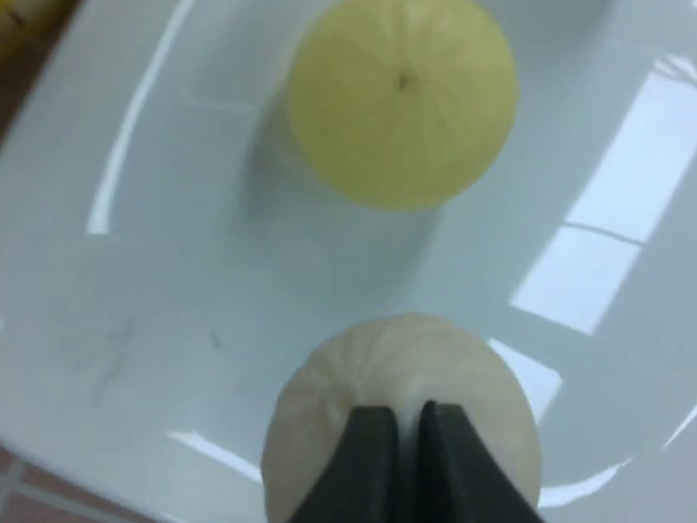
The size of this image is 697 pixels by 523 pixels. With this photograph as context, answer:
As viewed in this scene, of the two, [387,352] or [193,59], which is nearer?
[387,352]

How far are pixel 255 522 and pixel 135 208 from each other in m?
0.08

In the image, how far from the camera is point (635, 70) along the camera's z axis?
0.714ft

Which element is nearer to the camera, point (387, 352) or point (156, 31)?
point (387, 352)

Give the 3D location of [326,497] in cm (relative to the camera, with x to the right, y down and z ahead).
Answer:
(-0.2, 2.5, 8.3)

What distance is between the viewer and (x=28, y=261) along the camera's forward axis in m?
0.17

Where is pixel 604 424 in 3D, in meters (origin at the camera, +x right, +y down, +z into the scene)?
(0.074, 0.047, 0.229)

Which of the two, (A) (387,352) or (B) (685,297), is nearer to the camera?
(A) (387,352)

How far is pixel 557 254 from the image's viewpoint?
0.715ft

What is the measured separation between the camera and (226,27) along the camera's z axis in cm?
18.4

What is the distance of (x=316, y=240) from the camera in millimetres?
197

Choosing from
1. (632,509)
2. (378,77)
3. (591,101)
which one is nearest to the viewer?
(378,77)

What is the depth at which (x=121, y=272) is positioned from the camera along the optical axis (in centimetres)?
18.3

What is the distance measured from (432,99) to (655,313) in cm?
10.9

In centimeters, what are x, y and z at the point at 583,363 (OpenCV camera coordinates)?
(6.7, 2.9, 22.5)

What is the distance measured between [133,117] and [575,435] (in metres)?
0.15

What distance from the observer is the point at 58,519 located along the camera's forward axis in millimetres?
189

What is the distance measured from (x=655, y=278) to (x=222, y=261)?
0.410 feet

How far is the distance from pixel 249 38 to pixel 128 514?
4.63 inches

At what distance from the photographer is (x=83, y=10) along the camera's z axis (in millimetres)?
167

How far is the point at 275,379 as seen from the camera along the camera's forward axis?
0.649 feet

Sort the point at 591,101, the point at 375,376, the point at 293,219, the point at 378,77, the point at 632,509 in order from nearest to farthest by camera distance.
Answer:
1. the point at 375,376
2. the point at 378,77
3. the point at 293,219
4. the point at 591,101
5. the point at 632,509

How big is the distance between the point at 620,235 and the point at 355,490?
16.2cm
